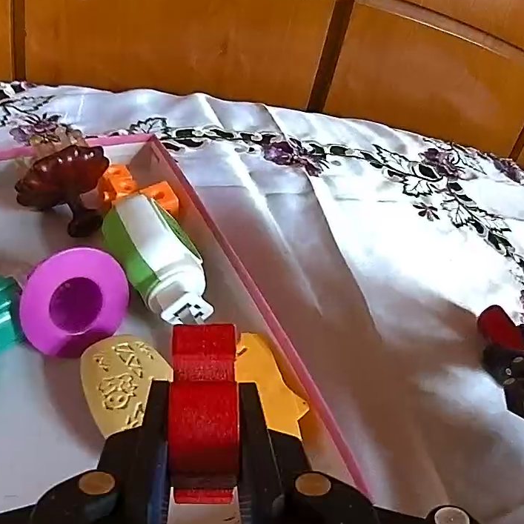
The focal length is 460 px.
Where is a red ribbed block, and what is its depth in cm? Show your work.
Position in the image: (202, 395)
Edge pixels: (168, 414), (239, 414)
Size in the image = 239 - 168 = 71 px
Real size ~ 1.5 cm
Distance = focal length * real size / size in the image = 460 * 1.5 / 71 = 9.7 cm
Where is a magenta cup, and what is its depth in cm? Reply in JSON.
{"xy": [75, 302], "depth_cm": 22.4}
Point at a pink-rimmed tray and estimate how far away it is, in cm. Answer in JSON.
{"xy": [7, 450], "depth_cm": 18.6}
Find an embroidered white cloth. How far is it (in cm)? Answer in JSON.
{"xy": [353, 239], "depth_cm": 34.7}
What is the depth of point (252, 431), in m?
0.092
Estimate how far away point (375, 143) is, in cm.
48.8
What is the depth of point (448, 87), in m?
0.546
